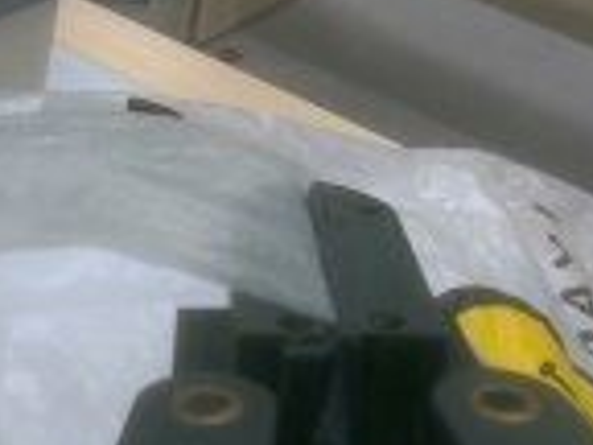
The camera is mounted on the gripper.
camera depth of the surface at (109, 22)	57 centimetres
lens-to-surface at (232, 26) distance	206 centimetres
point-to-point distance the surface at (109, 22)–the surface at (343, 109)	136 centimetres
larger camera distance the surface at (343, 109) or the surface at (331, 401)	the surface at (343, 109)
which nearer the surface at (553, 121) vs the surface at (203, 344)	the surface at (203, 344)
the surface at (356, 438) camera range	8 centimetres
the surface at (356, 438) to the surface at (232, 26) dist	204 centimetres
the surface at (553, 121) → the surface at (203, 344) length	210 centimetres
